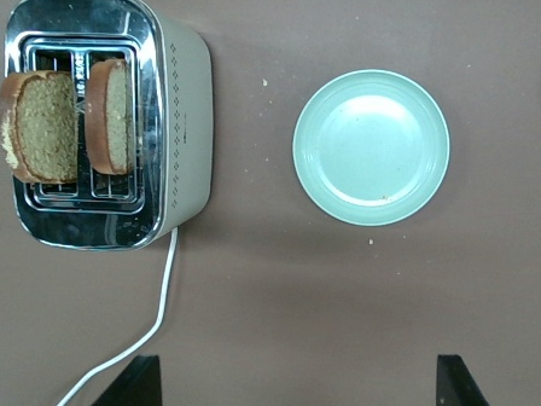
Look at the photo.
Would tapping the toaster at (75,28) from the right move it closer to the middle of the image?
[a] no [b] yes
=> [a]
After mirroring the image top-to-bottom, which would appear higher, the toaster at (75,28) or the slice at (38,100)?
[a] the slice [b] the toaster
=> [a]
